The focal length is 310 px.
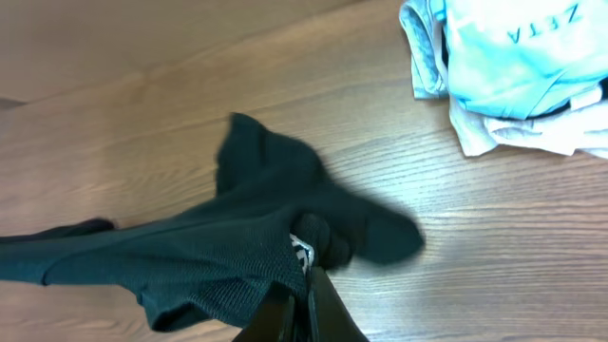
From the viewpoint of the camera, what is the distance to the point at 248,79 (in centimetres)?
59.6

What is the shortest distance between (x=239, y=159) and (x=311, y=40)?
0.25m

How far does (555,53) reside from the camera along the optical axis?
11.03 inches

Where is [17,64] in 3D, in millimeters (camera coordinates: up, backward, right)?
(222, -641, -595)

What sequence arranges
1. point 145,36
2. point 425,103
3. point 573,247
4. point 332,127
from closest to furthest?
1. point 573,247
2. point 425,103
3. point 332,127
4. point 145,36

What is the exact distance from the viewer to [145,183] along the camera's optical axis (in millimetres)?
636

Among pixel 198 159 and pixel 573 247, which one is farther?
pixel 198 159

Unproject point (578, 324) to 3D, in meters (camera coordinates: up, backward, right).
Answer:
(-0.185, -0.366, 0.331)

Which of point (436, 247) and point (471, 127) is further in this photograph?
point (436, 247)

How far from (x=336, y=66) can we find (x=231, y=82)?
0.21 m

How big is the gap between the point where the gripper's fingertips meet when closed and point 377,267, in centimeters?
39.3

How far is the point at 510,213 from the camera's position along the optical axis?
41.0 centimetres

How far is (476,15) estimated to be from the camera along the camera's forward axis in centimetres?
30.7

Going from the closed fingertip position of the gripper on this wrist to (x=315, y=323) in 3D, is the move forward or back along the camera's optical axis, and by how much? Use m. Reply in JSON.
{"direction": "back", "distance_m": 0.035}

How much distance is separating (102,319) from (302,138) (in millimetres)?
541

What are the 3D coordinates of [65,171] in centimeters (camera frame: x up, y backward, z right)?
(-0.4, -72.9, -56.4)

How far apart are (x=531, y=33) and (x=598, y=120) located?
0.15 meters

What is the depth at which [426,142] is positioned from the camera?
46.3 centimetres

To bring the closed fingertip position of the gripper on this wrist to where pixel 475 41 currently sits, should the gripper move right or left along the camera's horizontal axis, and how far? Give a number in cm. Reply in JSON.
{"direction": "right", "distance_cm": 17.9}

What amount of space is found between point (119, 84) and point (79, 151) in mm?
186

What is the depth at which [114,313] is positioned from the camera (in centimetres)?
60.4

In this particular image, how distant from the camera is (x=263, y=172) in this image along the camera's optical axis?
0.53m

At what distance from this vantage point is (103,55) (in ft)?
2.08

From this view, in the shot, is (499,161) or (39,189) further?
(39,189)

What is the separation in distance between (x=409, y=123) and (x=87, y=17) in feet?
1.85

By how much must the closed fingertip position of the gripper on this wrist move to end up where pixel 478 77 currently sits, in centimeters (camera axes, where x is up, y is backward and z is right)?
(13.4, -23.3, 19.0)

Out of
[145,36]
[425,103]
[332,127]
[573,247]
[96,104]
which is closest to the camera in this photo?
[573,247]
